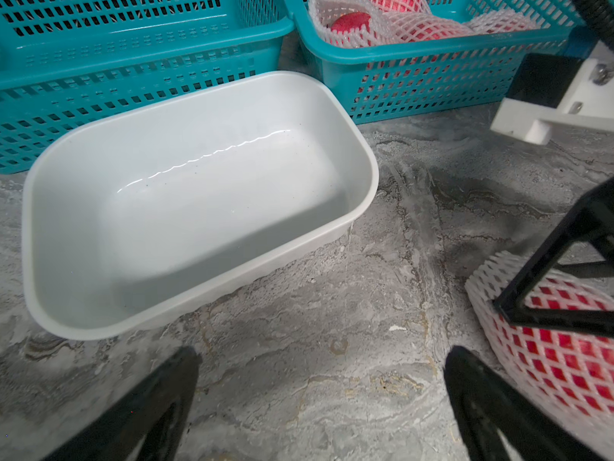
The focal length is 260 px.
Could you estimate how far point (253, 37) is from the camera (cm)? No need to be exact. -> 20
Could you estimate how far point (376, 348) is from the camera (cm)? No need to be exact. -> 21
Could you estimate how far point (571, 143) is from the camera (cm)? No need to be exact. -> 30
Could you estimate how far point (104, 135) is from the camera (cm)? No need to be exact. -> 22
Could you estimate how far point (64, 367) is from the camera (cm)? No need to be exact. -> 21
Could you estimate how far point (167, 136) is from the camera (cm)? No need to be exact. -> 25
